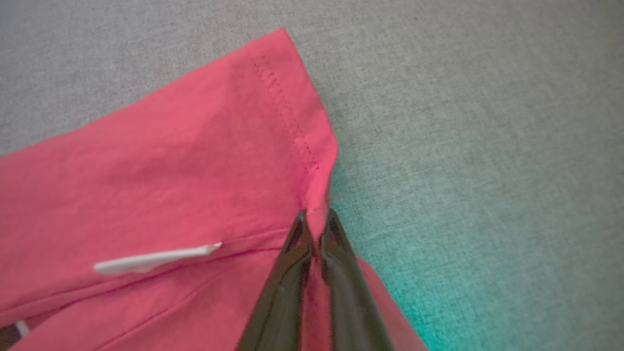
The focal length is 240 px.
Q1. Depth of the spot at x=95, y=86 from the viewer? (Unit: millimetres) No need to be exact. Don't use digits.
A1. One hundred twenty-six millimetres

Q2. What is the true 3D distance from the spot at x=95, y=86 to the spot at x=315, y=27? (Unit: millimetres) No need to be exact. Don't use digits.
A2. One hundred twenty-four millimetres

Q3. dist the spot at x=128, y=65 to the spot at x=288, y=12? (Unit: millimetres) No need to be exact. Don't use digits.
A3. Ninety-two millimetres

Q4. Give me the range from the camera to the spot at x=60, y=101. (Unit: millimetres) No need to be exact. Don't use digits.
A4. One hundred twenty-seven millimetres

Q5. Kindly provide the distance between the spot at x=220, y=47 and the spot at x=96, y=108. (Unit: millimetres) No need to be exact. Don't use digits.
A5. Seventy-two millimetres

Q6. what is distance of the spot at x=315, y=27 to the camera
(Unit: millimetres) No need to be exact. Don't use digits.
A6. One hundred twenty-nine millimetres

Q7. the depth at the spot at x=96, y=108? (Unit: millimetres) No need to be exact. Don't use digits.
A7. One hundred twenty-two millimetres

